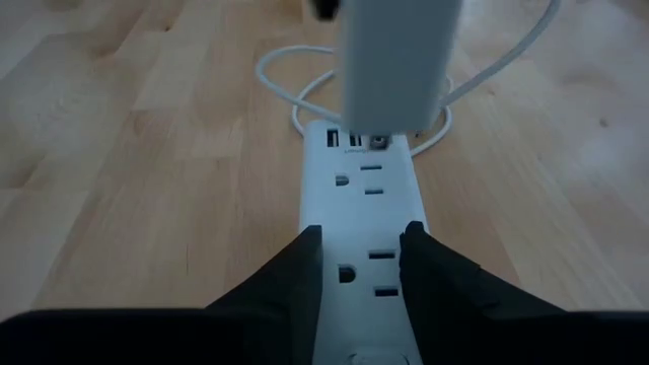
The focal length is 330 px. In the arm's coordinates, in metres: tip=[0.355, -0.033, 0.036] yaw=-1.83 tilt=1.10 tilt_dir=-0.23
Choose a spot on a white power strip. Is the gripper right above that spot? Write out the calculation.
White power strip: pixel (362, 193)
Going straight down, the gripper lands at: (360, 240)
Offset right in the picture ≈ 0.001 m
Offset up in the picture ≈ 0.018 m
Picture right, in the arm's axes = (cos(yaw), sin(yaw)) = (cos(-1.83), sin(-1.83)) = (-0.256, -0.967)
Picture up, in the arm's axes = (-sin(yaw), cos(yaw)) = (0.967, -0.256)
Move = offset right · picture right + offset up · picture up = 0.001 · (-0.256, -0.967) + 0.018 · (0.967, -0.256) = (0.017, -0.006) m
Target = tip + move = (0.355, -0.033) + (0.017, -0.006) = (0.372, -0.039) m
Length of the move = √(0.017² + (-0.006)²) = 0.018 m
Lined up (within 0.02 m)? 0.018 < 0.02, so yes
